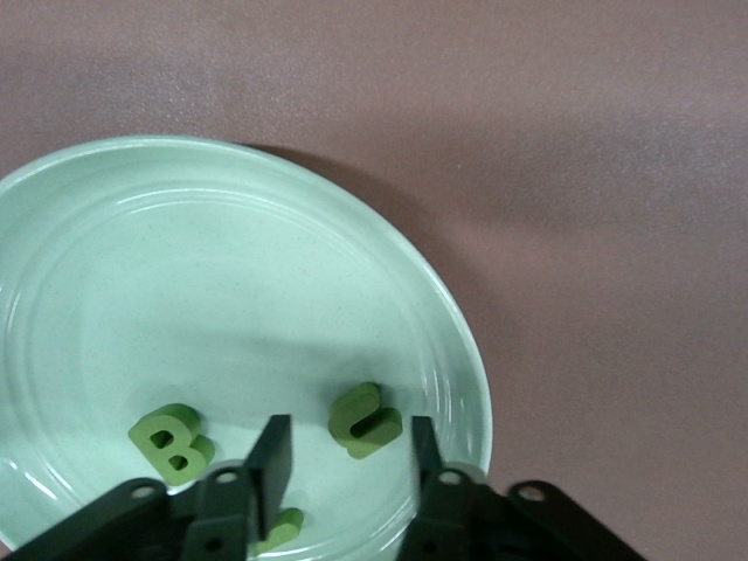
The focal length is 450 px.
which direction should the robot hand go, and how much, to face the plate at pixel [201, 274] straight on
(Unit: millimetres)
53 mm left, 66 mm up
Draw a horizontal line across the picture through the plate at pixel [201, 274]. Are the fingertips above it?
no
